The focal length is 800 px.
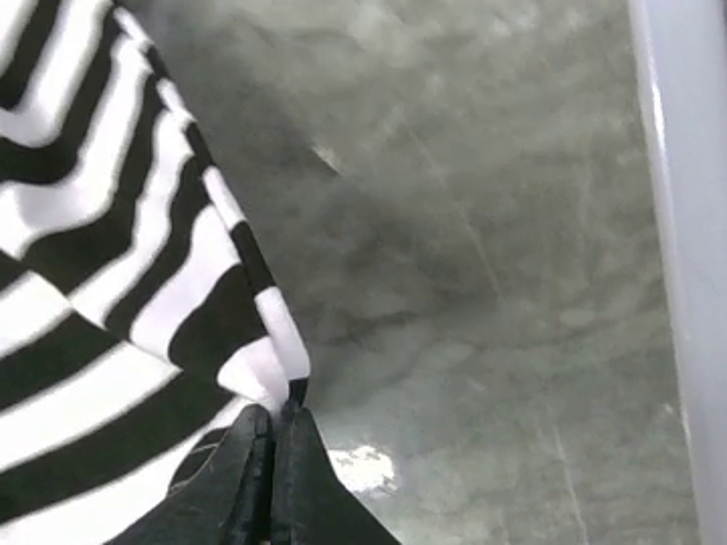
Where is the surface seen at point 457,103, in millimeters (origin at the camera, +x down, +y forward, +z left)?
(-50, 243, -28)

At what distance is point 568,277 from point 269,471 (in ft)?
0.498

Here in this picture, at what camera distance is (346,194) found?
251 mm

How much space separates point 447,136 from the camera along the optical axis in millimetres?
244

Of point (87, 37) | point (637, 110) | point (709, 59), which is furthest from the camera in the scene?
point (87, 37)

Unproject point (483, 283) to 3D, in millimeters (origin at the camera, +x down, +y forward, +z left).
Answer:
(4, 244, -36)

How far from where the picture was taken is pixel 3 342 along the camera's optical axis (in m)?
0.269

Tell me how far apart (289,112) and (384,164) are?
0.035m

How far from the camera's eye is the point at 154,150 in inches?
9.61

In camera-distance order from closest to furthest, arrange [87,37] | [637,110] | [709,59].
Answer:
[709,59] → [637,110] → [87,37]

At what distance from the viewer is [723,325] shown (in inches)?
5.17

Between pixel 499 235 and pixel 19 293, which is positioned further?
pixel 19 293

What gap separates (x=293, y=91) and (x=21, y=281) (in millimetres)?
113

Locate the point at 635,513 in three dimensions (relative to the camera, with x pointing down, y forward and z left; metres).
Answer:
(0.073, 0.239, -0.081)

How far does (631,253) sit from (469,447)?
0.075 m

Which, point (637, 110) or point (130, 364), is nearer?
point (637, 110)

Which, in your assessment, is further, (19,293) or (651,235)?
(19,293)

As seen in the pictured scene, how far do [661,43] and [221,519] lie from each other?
10.0cm

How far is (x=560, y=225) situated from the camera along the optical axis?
23.9cm

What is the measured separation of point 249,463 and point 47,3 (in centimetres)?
20.7

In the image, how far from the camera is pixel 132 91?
0.249m

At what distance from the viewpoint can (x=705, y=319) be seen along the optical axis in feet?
0.432

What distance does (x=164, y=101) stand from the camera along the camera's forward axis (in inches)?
9.64
